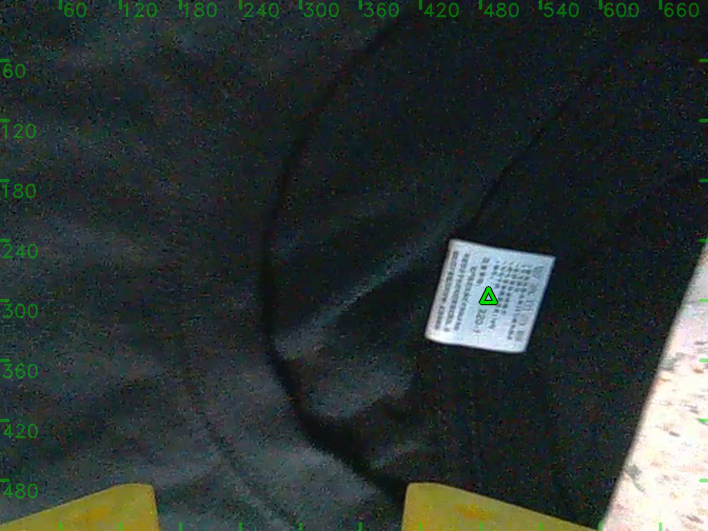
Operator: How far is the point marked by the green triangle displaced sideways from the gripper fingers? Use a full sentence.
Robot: The arm's lateral step to align the jaws with the point marked by the green triangle is 0.057 meters right.
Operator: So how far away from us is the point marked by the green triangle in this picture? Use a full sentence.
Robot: Seen from the camera, the point marked by the green triangle lies at a depth of 0.151 meters.
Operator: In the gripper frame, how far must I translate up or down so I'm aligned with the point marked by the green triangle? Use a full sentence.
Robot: In the gripper frame, the vertical correction needed to align with the point marked by the green triangle is 0.007 meters up.
